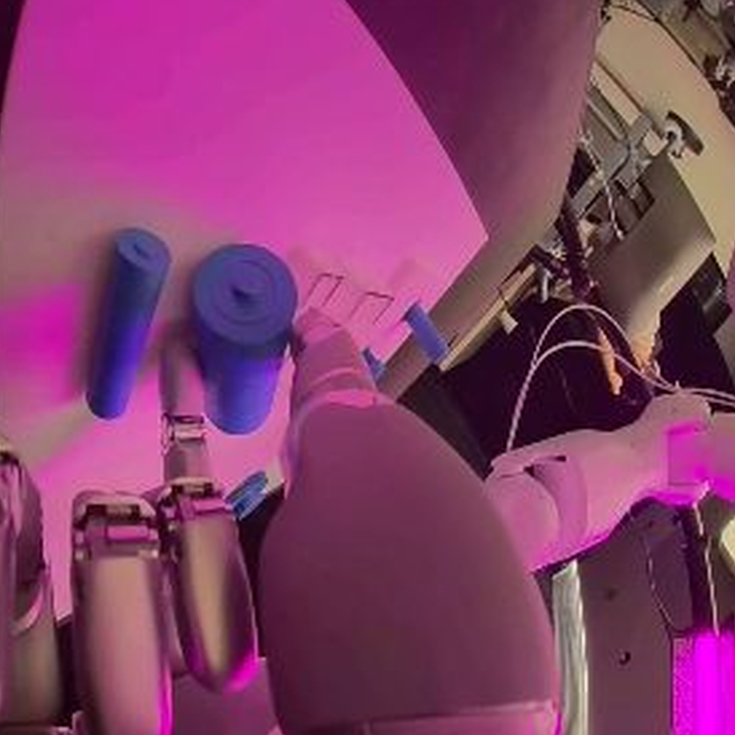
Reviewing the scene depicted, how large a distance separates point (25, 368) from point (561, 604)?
3577 millimetres

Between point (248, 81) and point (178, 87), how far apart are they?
0.060 feet

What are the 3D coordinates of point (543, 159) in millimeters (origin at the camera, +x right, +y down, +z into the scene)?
(176, -162, 329)

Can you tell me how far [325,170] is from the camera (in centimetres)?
12.2

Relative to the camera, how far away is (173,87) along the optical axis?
0.208 feet

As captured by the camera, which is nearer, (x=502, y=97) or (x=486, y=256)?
(x=502, y=97)

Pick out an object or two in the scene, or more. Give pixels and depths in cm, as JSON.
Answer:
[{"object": "slimmer blue peg", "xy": [124, 315], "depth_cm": 7.3}, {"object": "blue cylinder", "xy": [242, 331], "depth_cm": 10.4}]

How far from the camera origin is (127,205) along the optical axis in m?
0.072

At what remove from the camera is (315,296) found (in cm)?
14.9

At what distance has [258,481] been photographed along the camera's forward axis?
35.4cm

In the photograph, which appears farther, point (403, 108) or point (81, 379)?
point (403, 108)

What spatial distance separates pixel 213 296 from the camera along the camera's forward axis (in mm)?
103

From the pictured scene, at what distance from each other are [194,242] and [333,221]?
0.211ft

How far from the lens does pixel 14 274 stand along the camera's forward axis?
54mm

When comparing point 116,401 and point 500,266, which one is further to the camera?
point 500,266

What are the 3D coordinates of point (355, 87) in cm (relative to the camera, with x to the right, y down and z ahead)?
(0.0, -7.1, 10.5)

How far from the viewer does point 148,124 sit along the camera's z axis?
0.210ft

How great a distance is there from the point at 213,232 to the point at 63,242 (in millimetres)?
46
